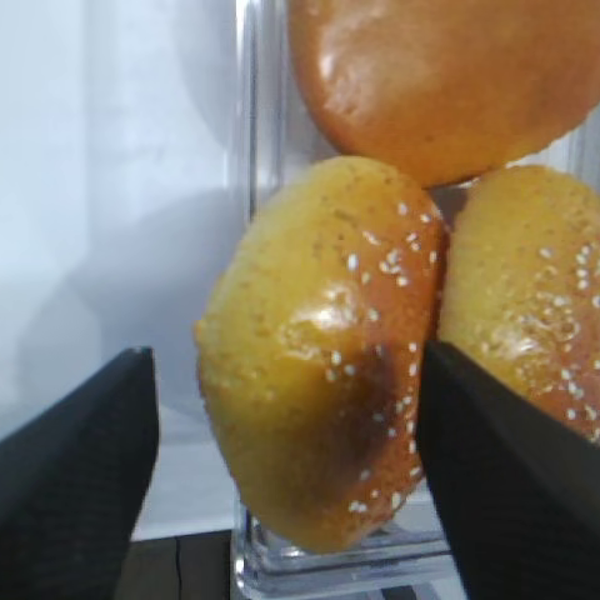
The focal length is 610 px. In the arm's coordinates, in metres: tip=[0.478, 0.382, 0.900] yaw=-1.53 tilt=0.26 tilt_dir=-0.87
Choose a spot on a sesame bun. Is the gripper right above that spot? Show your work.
Sesame bun: at (319, 351)
Going straight down, the gripper lands at: (287, 414)
Gap right in the picture ≈ 0.006 m
Gap up in the picture ≈ 0.013 m
Picture right, in the arm's axes = (cos(yaw), sin(yaw)) = (cos(-1.53), sin(-1.53)) = (0.041, -0.999)
Picture up, in the arm's axes = (-sin(yaw), cos(yaw)) = (0.999, 0.041)
Move = gap right * picture right + gap up * picture up = 0.006 * (0.041, -0.999) + 0.013 * (0.999, 0.041) = (0.013, -0.005) m
Target = tip + move = (0.478, 0.382) + (0.013, -0.005) = (0.491, 0.377) m
Distance to move = sqrt(0.013^2 + (-0.005)^2) = 0.014 m
Lined up (within 0.02 m)? 0.014 < 0.02, so yes
